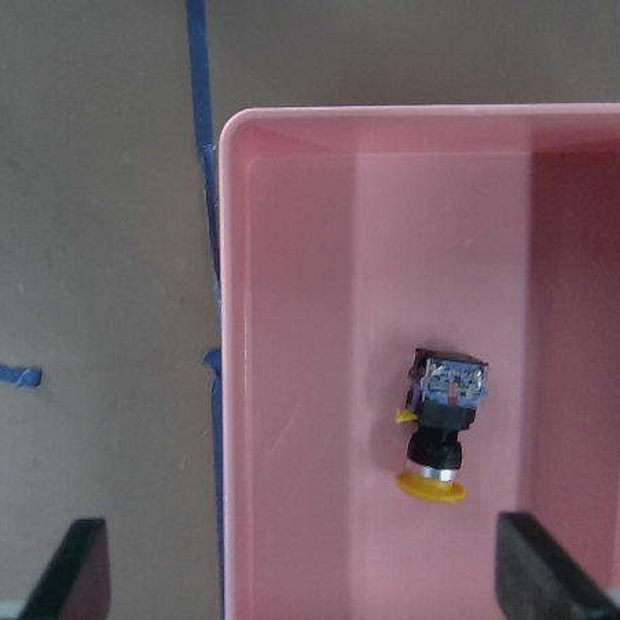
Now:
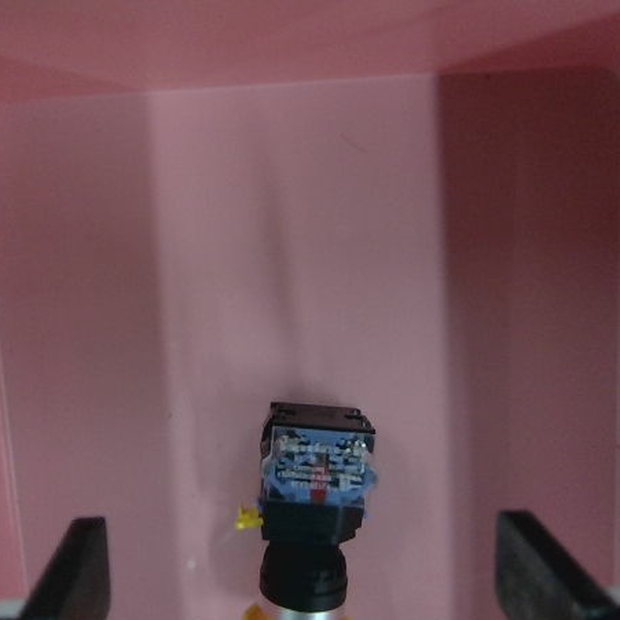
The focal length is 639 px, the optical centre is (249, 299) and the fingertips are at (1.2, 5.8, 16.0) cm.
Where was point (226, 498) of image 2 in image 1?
[383, 406]
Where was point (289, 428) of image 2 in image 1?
[438, 360]
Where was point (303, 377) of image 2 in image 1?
[436, 332]
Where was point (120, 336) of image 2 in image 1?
[325, 304]
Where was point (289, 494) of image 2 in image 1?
[435, 399]
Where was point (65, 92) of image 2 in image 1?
[307, 152]
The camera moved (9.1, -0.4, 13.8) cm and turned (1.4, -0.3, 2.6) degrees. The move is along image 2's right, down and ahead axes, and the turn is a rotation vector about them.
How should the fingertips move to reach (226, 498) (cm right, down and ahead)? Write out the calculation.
Match in image 1: (383, 406)
Lens distortion: small
Without the rotation = (383, 406) rotated by (-1.4, 0.3, -2.6) degrees = (392, 416)
Shift in x = 392 − 226 = 166 px
Pixels from centre = 392 − 249 = 143 px
Depth = (focal length × move right − pixels from centre × move ahead) / shift = (639 × 9.1 − 143 × 13.8) / 166 = (5814.9 − 1973.4) / 166 = 3841.5 / 166 = 23.1 cm
Right of the camera = (x − centre x) × depth / focal length = (226 − 249) × 23.1 / 639 = -0.8 cm
Down from the camera = (y − centre y) × depth / focal length = (498 − 299) × 23.1 / 639 = 7.2 cm
Offset = (right, down, depth) − fingertips = (-0.8, 7.2, 23.1) − (1.2, 5.8, 16.0) = (-2.0, 1.4, 7.1) cm
If I closed now, would that point be between the fingertips? no
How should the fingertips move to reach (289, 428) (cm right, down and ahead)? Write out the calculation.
Match in image 1: (438, 360)
Lens distortion: small
Without the rotation = (438, 360) rotated by (-1.4, 0.3, -2.6) degrees = (445, 367)
Shift in x = 445 − 289 = 156 px
Pixels from centre = 445 − 249 = 196 px
Depth = (focal length × move right − pixels from centre × move ahead) / shift = (639 × 9.1 − 196 × 13.8) / 156 = (5814.9 − 2704.8) / 156 = 3110.1 / 156 = 19.9 cm
Right of the camera = (x − centre x) × depth / focal length = (289 − 249) × 19.9 / 639 = 1.2 cm
Down from the camera = (y − centre y) × depth / focal length = (428 − 299) × 19.9 / 639 = 4.0 cm
Offset = (right, down, depth) − fingertips = (1.2, 4.0, 19.9) − (1.2, 5.8, 16.0) = (0.0, -1.8, 3.9) cm
If I closed now, would that point be between the fingertips? no
